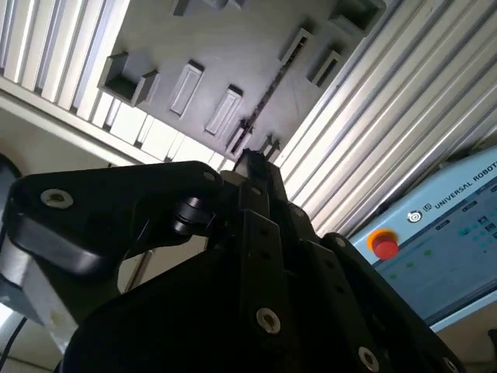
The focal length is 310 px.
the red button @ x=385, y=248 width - 2.9 cm
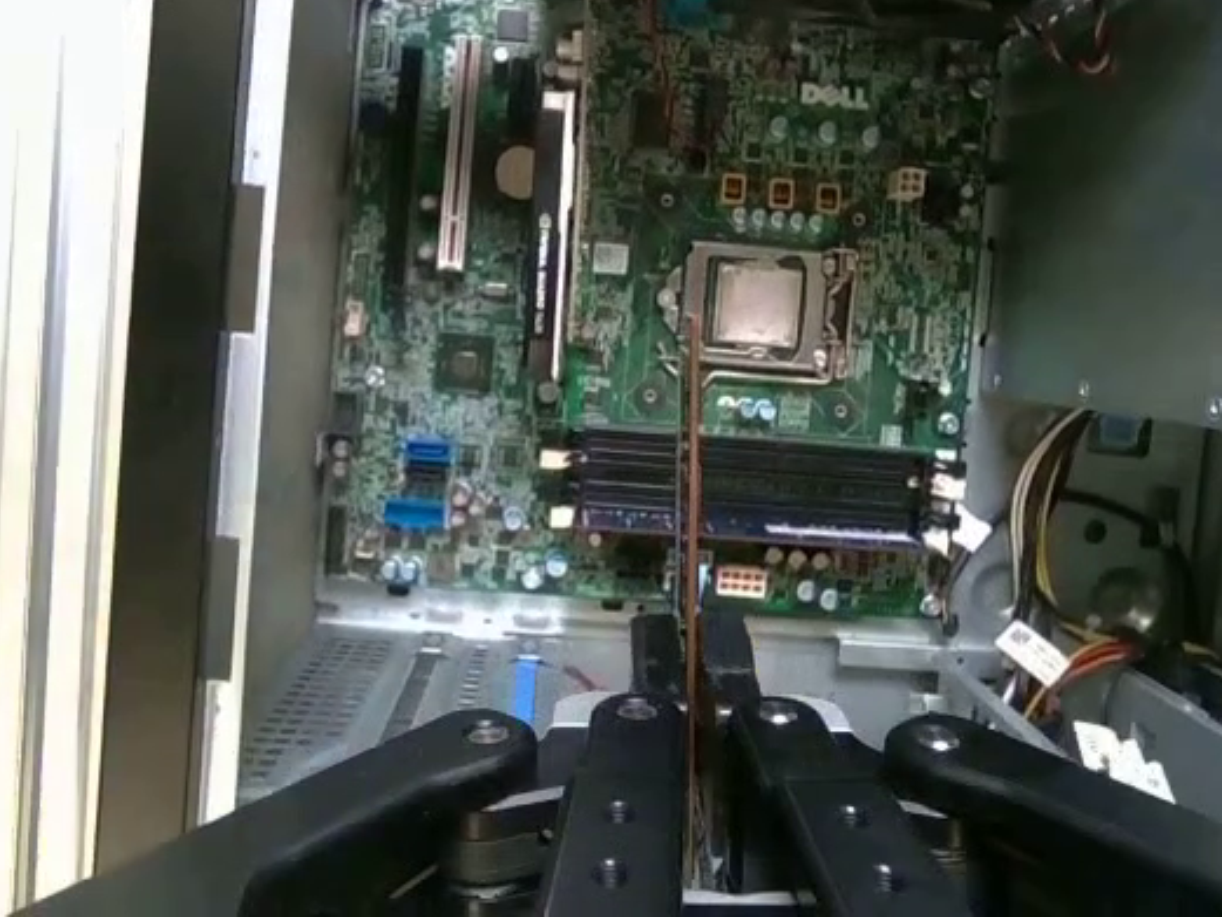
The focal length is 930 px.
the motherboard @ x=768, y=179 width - 24.5 cm
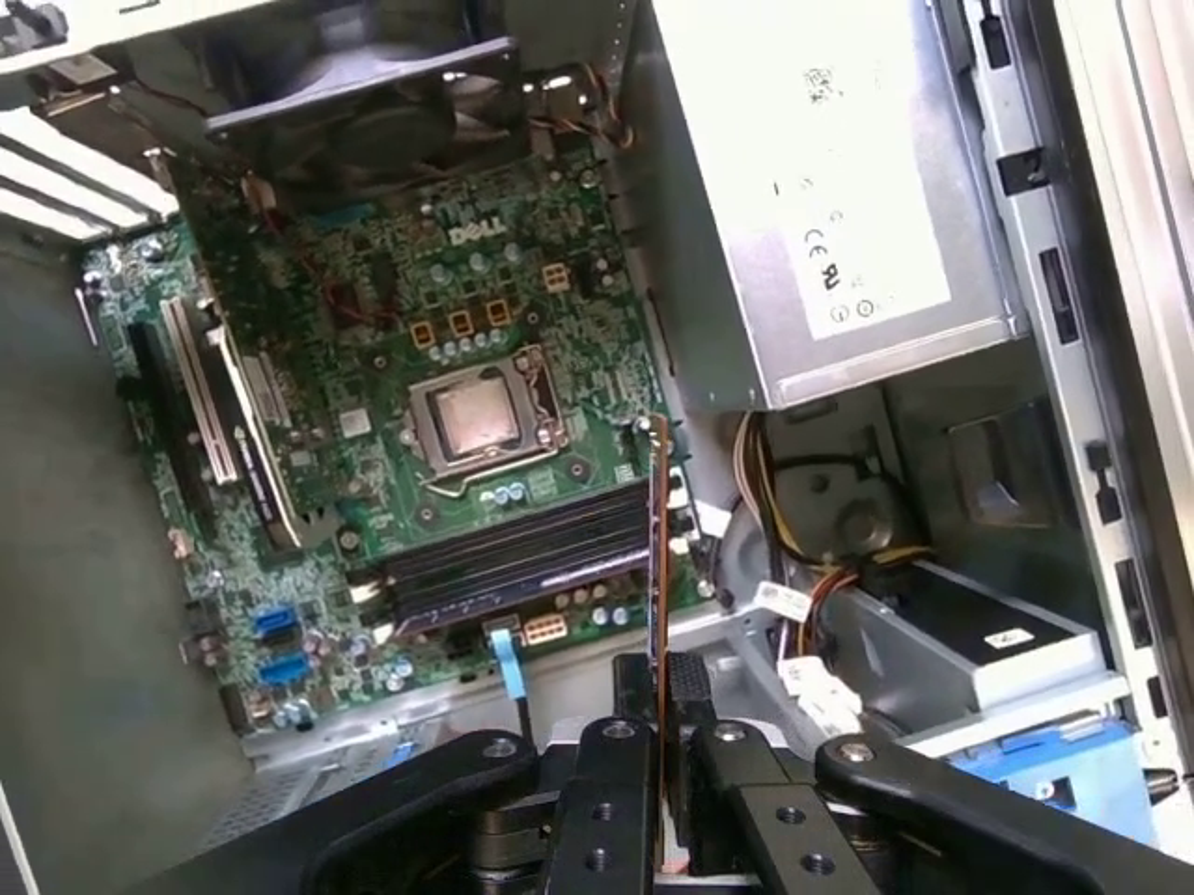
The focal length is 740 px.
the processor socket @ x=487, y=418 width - 5.0 cm
